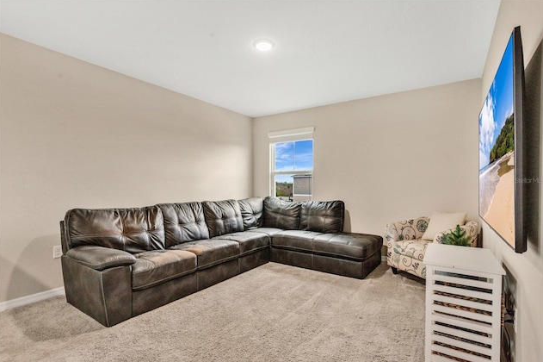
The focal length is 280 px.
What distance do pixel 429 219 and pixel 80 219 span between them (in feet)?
13.4

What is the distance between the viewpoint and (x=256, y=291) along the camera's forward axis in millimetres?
2960

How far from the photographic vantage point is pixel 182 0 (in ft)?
6.66

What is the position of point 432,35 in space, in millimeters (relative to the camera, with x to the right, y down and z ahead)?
(1464, -1321, 2507)

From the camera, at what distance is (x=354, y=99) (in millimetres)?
4373

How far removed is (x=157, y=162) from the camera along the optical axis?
3.82 m

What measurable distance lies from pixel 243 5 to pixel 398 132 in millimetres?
2909

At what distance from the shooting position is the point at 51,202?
281 cm

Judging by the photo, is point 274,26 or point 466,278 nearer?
point 466,278

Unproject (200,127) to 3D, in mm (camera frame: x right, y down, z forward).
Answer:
(-1155, -881, 4491)

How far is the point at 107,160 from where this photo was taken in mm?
3269

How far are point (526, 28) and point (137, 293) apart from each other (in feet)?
10.5

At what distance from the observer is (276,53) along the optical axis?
285 centimetres

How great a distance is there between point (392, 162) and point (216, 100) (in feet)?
9.56

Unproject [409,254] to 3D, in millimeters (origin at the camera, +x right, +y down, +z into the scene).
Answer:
(1590, 849, 3188)

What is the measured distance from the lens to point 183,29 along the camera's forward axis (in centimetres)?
241

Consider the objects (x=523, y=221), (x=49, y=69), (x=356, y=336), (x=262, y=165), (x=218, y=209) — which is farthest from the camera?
(x=262, y=165)

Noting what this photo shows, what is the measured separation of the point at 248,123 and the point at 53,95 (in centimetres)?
327

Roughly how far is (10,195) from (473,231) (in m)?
4.66

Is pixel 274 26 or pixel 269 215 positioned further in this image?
pixel 269 215

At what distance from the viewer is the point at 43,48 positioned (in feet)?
9.12

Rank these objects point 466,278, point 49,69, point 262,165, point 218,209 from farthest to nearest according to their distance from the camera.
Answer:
point 262,165 → point 218,209 → point 49,69 → point 466,278
